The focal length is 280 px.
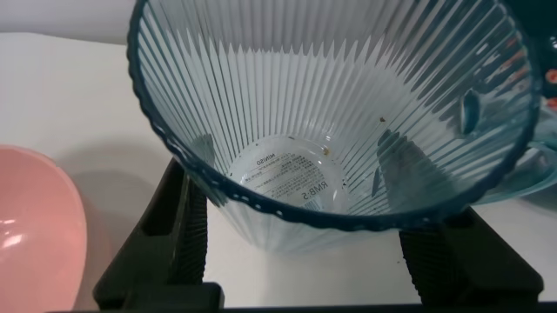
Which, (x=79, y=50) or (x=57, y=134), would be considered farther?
(x=79, y=50)

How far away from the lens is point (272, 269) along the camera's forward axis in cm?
19.7

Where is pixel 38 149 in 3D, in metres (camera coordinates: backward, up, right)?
(-0.256, 0.006, -0.215)

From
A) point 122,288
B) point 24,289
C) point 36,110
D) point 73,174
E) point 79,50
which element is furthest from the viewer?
point 79,50

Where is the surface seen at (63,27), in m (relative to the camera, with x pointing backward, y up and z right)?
(-0.312, 0.144, -0.236)

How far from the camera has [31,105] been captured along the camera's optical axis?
0.284 meters

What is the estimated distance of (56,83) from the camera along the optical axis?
0.299m

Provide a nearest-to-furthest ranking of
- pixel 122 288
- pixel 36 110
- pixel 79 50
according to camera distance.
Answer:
pixel 122 288
pixel 36 110
pixel 79 50

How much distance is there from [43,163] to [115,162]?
0.085 m

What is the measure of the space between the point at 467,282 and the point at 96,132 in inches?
11.60

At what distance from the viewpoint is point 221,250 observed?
20.5cm

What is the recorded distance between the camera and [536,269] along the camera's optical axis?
0.634 feet

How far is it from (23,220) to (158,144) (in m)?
0.107

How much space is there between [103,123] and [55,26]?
0.478 feet

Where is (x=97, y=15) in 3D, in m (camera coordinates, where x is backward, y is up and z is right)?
(-0.301, 0.152, -0.190)

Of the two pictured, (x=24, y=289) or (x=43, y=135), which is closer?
(x=24, y=289)

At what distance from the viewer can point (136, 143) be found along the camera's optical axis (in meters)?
0.256

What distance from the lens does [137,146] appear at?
25.3 centimetres

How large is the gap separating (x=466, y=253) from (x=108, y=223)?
9.13 inches

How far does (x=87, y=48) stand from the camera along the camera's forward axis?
32.8 cm

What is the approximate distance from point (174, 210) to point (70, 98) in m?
0.282

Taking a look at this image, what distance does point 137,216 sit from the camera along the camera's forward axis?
0.220 metres
